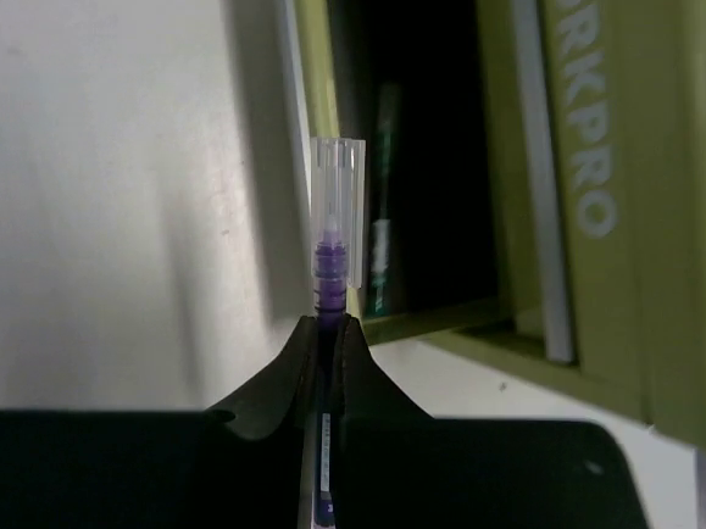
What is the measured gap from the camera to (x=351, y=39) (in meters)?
0.29

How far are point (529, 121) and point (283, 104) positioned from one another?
15.4 centimetres

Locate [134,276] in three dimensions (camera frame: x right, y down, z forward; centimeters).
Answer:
(-12.3, 0.7, 26.8)

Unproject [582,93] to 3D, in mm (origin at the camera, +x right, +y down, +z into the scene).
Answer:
(85, -63, 177)

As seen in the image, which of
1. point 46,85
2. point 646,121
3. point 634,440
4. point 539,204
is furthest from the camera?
point 634,440

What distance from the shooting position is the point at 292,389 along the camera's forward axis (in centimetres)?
8.9

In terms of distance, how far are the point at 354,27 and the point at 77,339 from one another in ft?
0.79

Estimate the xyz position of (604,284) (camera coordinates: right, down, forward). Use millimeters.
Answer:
(97, 8, 183)

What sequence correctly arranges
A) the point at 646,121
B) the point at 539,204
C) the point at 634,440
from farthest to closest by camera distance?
the point at 634,440
the point at 539,204
the point at 646,121

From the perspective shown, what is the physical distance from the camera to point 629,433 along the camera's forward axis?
0.42 m

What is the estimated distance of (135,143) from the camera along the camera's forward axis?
266 millimetres

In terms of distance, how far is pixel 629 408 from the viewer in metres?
0.18

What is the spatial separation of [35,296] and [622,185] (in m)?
0.28

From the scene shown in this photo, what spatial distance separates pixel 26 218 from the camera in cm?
24.8

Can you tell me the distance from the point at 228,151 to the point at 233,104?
0.03m

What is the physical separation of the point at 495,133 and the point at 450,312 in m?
0.11

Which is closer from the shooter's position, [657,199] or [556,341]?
[657,199]

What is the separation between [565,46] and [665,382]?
128 millimetres

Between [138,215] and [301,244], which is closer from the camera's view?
[138,215]

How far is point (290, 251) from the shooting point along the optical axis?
0.989 ft

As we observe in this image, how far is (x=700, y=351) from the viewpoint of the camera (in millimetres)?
153

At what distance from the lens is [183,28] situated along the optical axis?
27.3 centimetres

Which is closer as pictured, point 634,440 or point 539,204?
point 539,204
